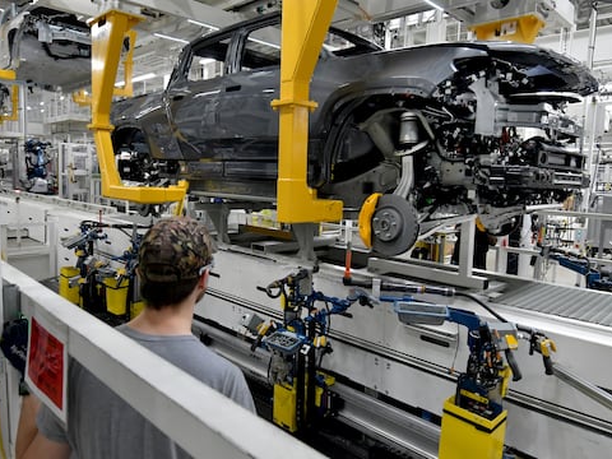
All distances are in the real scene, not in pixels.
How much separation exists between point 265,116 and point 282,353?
1.96 m

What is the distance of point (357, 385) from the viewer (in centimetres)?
332

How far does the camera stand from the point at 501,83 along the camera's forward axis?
305cm

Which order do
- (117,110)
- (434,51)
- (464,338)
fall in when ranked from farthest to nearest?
(117,110) > (434,51) > (464,338)

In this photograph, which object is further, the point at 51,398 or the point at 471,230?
the point at 471,230

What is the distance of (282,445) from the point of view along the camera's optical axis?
593mm

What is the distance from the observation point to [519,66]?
292cm

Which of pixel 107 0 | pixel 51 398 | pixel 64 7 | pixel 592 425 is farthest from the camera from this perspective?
pixel 64 7

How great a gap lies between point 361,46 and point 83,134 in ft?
48.6

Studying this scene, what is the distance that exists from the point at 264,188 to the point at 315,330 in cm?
171

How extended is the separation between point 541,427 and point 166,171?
174 inches

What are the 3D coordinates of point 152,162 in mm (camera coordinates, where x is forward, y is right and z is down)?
(5613, -1773, -775)

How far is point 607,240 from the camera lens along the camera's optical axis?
6.30 metres

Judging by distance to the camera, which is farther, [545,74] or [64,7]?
[64,7]

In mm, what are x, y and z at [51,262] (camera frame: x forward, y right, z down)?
(6781, -3514, 450)

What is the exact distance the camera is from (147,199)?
14.2 feet

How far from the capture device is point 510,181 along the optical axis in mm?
2778

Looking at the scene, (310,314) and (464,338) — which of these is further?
(310,314)

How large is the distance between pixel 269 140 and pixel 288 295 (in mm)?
1451

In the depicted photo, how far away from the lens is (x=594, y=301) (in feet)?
9.51

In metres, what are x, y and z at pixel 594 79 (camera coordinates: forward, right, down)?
(3.17, 1.98, -1.03)

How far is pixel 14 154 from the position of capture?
10.1 meters

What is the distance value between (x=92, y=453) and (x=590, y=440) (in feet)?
6.59
